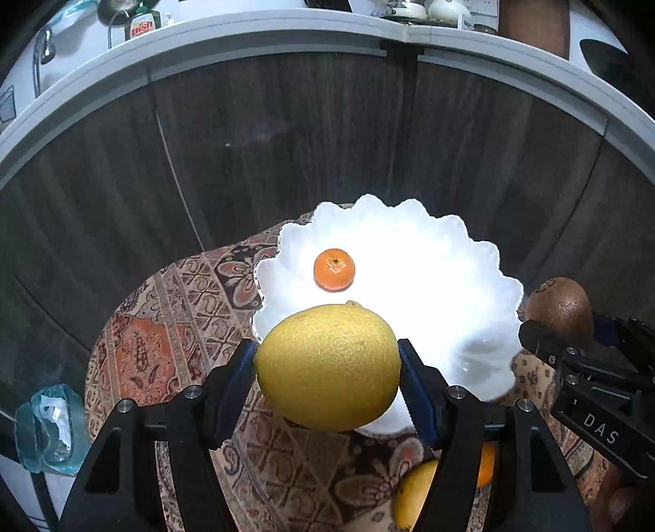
point (324, 364) distance from viewpoint (m) = 0.083
direct distance point (374, 321)–point (285, 403) (m) = 0.046
point (285, 403) camera distance (m) = 0.084
point (340, 204) depth from viewpoint (m) = 0.530
measured depth of point (301, 202) (m) = 0.474
